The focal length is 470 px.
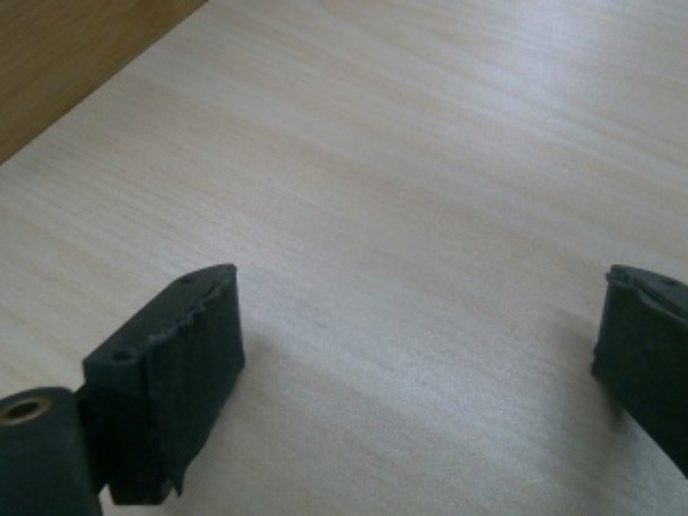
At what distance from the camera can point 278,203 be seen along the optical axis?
125mm

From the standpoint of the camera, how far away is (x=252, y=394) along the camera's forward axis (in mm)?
102

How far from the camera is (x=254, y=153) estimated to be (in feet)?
0.437

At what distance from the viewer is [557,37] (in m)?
0.152

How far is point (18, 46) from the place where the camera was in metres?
0.124

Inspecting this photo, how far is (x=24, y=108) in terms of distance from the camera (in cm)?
13.2

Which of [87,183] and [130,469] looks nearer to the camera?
[130,469]

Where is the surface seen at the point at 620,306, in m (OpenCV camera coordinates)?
(0.049, 0.009, 0.079)

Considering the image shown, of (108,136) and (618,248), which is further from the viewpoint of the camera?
(108,136)

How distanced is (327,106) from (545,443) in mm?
107

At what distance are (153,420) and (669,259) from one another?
119mm

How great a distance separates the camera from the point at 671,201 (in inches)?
4.70

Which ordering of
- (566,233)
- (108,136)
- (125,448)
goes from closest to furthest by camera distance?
1. (125,448)
2. (566,233)
3. (108,136)

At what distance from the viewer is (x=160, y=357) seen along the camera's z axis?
0.209 ft

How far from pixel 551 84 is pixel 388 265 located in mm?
82

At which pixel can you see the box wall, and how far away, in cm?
(18, 74), 12.7 cm

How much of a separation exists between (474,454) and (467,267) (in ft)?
0.141

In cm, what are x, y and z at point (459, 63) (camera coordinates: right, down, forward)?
(3.7, -6.2, 14.8)
